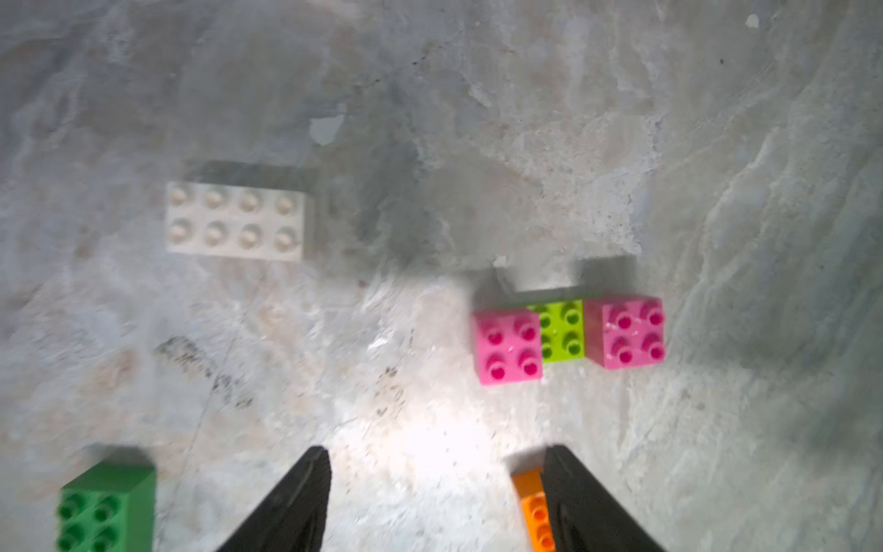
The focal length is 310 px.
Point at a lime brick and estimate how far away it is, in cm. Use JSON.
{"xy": [563, 331], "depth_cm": 18.0}
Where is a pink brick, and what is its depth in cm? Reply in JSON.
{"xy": [507, 345], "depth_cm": 15.9}
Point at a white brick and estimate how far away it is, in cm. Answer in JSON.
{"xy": [237, 222], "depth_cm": 15.4}
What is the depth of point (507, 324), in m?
0.16
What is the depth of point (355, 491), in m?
0.19
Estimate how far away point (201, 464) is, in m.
0.18
